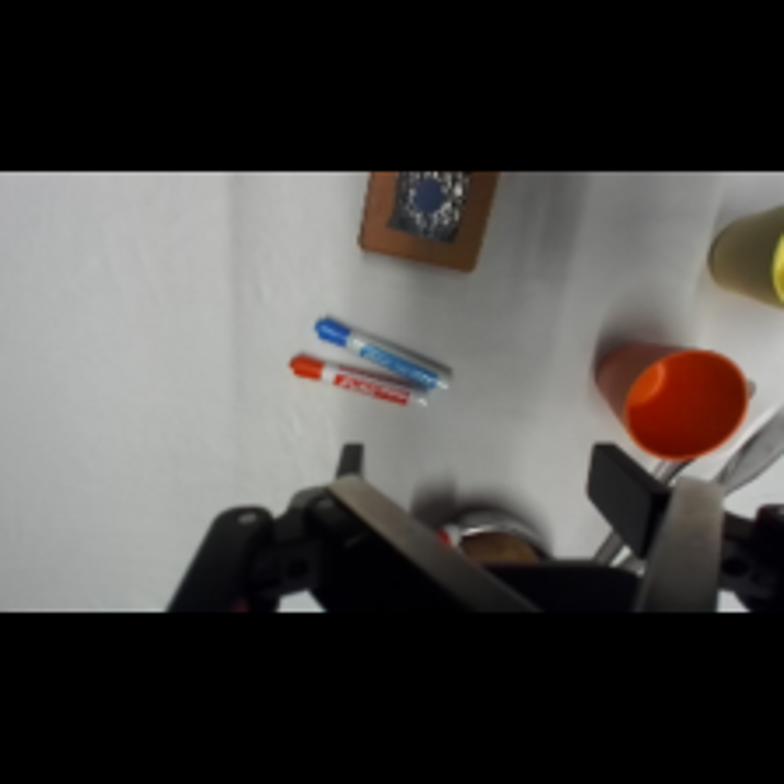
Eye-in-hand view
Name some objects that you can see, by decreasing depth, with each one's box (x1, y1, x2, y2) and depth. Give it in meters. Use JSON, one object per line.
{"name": "metal utensil", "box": [595, 378, 756, 567], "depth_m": 0.389}
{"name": "metal utensil", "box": [620, 410, 784, 574], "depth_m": 0.379}
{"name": "red marker", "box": [290, 357, 427, 406], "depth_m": 0.375}
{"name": "blue marker", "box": [315, 318, 452, 388], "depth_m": 0.369}
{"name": "orange cup", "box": [598, 343, 749, 462], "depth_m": 0.347}
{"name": "brown box", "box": [360, 172, 500, 273], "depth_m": 0.316}
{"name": "yellow cup", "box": [710, 206, 784, 308], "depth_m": 0.290}

